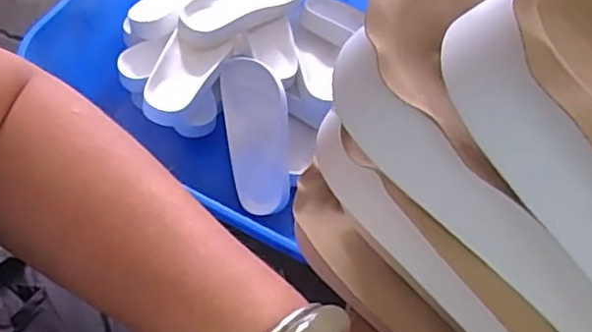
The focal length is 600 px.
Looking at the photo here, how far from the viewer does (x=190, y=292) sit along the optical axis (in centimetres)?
24.9

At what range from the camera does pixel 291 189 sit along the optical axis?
90.7cm

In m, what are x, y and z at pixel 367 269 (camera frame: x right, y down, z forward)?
(0.034, 0.050, 0.296)

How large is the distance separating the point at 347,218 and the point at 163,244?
10.1 cm

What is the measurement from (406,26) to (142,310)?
164 millimetres

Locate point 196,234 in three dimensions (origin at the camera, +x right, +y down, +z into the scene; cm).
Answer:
(-4.5, 3.0, 26.5)

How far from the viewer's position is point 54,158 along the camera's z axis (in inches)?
10.93

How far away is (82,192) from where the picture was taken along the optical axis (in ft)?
0.890

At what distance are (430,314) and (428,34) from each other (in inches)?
5.43

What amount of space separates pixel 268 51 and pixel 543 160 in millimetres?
822

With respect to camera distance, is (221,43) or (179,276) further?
(221,43)

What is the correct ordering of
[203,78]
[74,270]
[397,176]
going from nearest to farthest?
1. [397,176]
2. [74,270]
3. [203,78]

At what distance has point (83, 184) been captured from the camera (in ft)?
0.894

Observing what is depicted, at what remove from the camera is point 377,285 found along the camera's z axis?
11.46 inches

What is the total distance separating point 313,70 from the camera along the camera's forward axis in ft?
3.131

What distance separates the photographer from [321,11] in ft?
3.296

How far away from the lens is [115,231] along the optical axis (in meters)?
0.265

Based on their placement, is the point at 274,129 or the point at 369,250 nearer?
the point at 369,250

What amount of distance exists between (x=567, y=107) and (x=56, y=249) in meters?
0.226

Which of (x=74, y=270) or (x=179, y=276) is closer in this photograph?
(x=179, y=276)

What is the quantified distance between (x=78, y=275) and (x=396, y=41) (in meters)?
0.184

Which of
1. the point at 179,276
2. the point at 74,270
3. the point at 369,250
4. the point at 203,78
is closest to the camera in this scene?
the point at 179,276

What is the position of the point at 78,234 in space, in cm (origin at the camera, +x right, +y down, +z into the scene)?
(-9.9, 3.1, 26.6)
